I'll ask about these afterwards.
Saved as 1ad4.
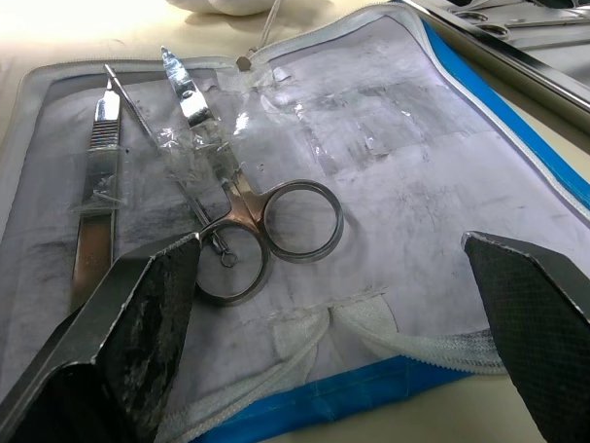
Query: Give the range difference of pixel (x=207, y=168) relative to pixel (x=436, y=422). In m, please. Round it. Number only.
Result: 0.04
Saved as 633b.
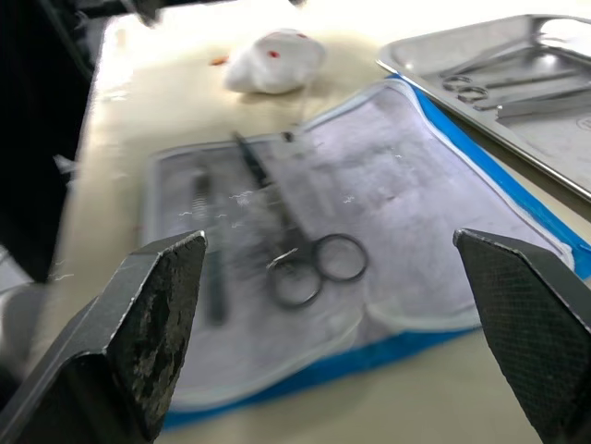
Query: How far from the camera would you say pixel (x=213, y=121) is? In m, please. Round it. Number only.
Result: 0.26
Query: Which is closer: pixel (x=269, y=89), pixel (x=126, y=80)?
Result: pixel (x=269, y=89)
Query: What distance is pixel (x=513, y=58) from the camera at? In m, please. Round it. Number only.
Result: 0.30
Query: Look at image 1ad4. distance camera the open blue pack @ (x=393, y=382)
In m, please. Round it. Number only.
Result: 0.08
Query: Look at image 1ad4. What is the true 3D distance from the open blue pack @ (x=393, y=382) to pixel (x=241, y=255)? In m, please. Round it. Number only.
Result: 0.05
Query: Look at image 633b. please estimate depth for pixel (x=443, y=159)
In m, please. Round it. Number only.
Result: 0.18
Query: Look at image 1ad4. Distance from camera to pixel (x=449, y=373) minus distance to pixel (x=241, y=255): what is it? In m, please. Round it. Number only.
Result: -0.02
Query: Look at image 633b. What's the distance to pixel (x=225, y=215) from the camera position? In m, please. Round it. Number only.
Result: 0.18
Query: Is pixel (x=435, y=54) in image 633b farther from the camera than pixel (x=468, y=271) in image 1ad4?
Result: yes
